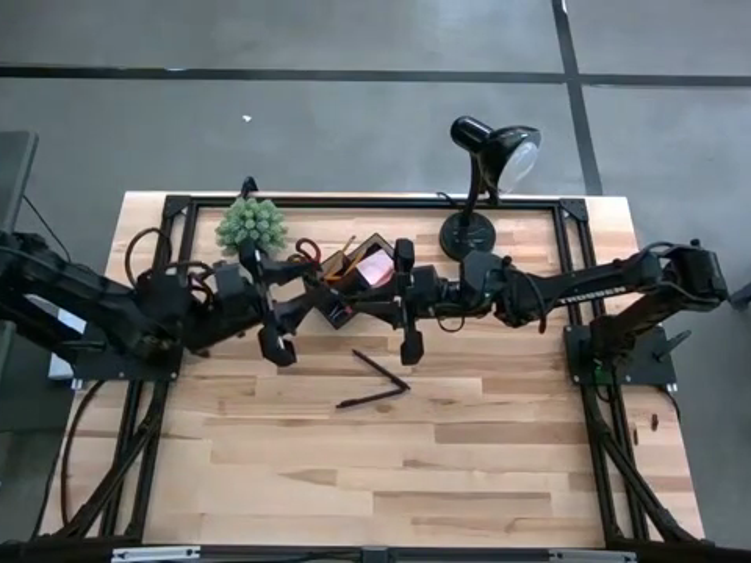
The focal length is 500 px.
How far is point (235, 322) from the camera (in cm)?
66.2
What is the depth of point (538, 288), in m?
0.732
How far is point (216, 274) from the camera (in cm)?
61.8
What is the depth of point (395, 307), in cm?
72.3
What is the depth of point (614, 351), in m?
0.889
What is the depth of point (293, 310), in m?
0.650
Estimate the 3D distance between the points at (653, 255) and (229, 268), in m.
0.559
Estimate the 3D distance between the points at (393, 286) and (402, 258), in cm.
4.8
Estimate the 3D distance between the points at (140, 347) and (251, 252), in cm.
36.5
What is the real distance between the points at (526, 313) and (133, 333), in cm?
66.7
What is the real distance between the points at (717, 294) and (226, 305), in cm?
64.7
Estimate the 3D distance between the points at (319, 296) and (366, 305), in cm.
9.9
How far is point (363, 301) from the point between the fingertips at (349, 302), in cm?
2.3
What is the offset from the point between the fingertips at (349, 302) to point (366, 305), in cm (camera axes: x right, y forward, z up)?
2.6, -1.1, -0.4
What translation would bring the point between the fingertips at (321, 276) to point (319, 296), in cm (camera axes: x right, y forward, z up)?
-0.1, -0.9, -2.7
